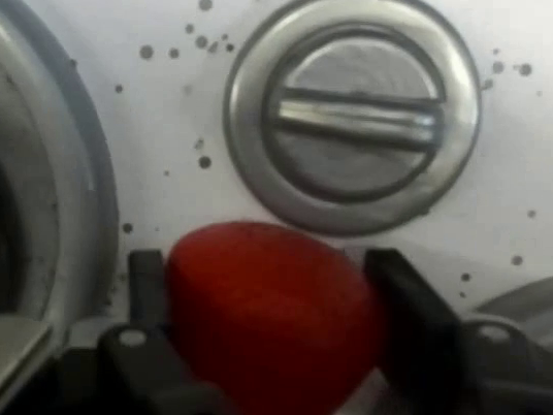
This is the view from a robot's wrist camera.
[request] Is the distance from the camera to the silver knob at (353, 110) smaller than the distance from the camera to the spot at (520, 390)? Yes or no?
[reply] no
